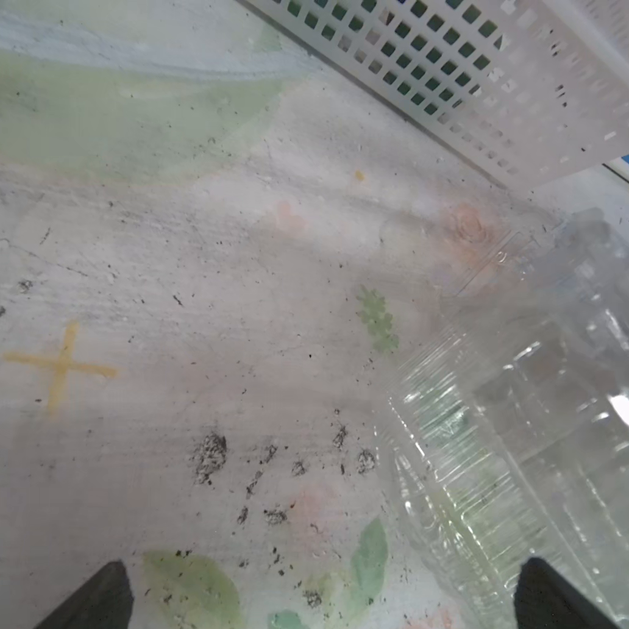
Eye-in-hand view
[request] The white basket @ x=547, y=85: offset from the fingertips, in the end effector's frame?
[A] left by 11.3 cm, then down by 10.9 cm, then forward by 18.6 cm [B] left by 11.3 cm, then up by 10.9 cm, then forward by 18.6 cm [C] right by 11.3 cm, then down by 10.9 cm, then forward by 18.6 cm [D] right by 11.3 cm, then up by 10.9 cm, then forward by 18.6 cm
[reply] D
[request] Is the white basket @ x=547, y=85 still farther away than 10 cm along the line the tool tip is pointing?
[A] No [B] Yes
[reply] B
